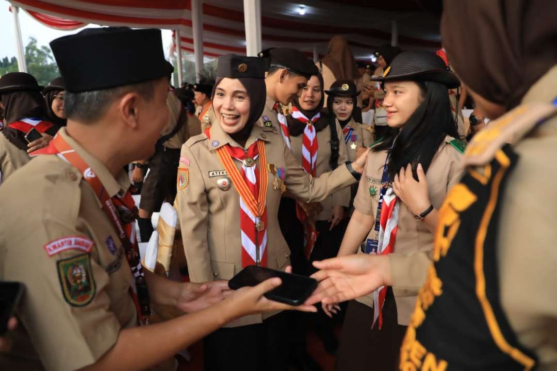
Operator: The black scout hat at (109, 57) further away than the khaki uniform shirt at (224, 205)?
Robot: No
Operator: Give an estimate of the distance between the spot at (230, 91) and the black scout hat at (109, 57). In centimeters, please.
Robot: Roughly 72.6 cm.
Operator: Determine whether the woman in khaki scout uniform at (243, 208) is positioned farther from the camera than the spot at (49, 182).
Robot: Yes
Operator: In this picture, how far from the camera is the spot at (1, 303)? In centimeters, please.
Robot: It's 90.5 cm away.
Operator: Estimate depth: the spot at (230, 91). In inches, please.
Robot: I'd say 70.7 in.
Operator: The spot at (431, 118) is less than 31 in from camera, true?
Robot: No
